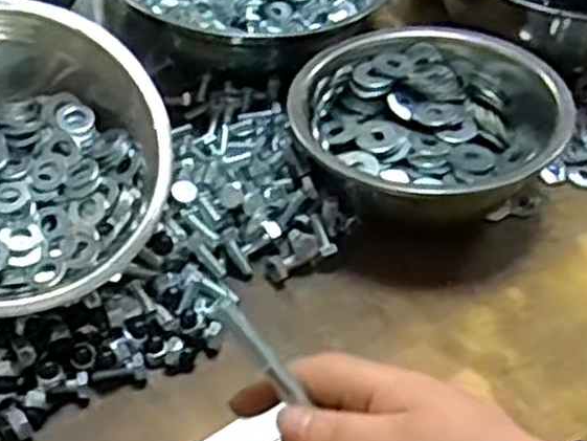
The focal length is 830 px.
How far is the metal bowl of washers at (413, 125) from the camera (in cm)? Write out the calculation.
Endpoints: (286, 114), (577, 114)
True size ~ 19.6 cm
Size in the image = 577 - 286 = 291 px
Distance from the camera = focal length * true size / size in the image = 830 * 19.6 / 291 = 55.9 cm
